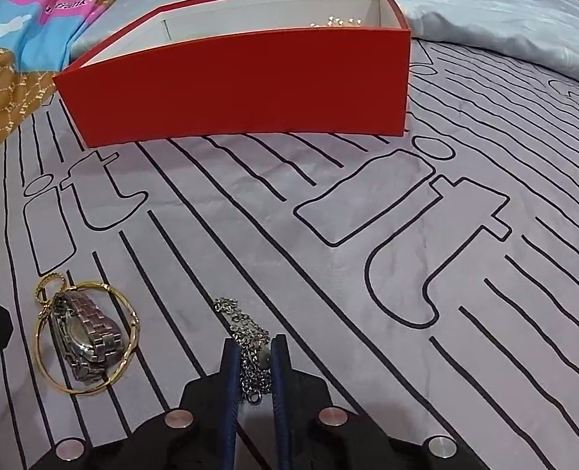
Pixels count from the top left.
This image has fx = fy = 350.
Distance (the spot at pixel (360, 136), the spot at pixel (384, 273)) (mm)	94
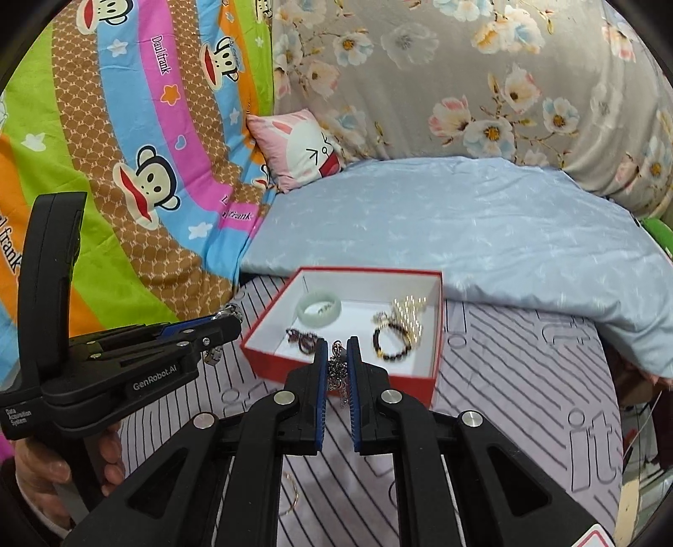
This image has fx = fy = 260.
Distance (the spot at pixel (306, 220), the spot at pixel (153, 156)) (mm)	447
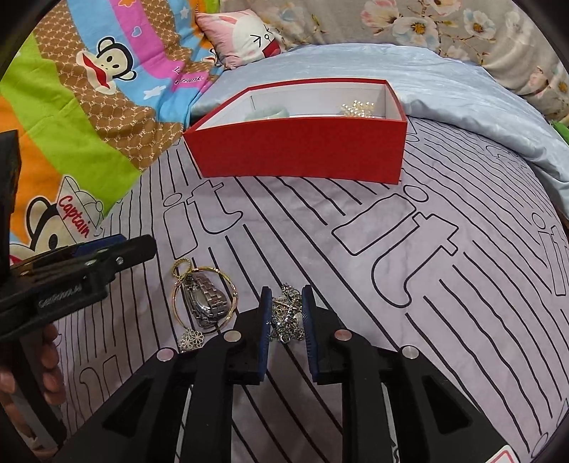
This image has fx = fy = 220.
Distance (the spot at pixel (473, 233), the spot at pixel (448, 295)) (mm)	69
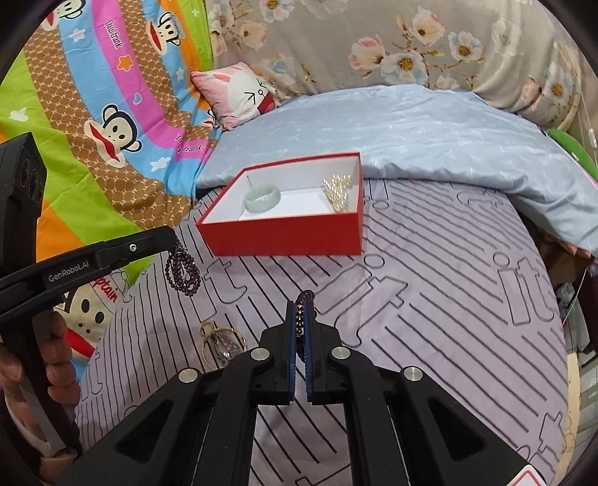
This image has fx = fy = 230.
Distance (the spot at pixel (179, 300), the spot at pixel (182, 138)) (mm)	599
